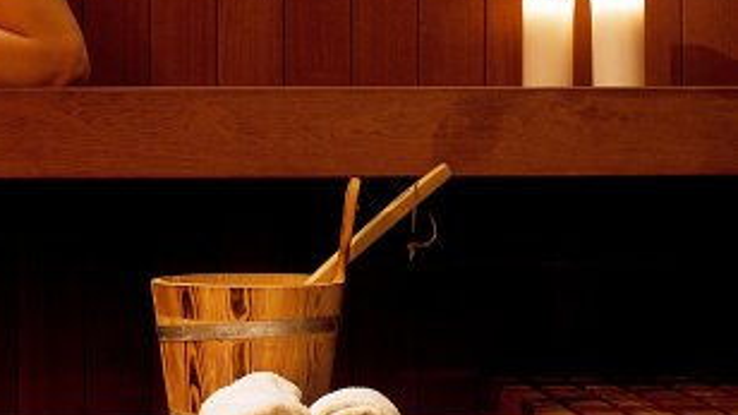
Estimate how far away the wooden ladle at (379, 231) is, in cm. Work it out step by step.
Edge pixels: (311, 284), (449, 166)
Physical size ≈ 24.2 cm
Size in the image = √((449 - 311)² + (284 - 166)²) = 182 px
Focal length ≈ 1390 px
Depth = focal length × physical size / size in the image = 1390 × 24.2 / 182 = 184.8 cm
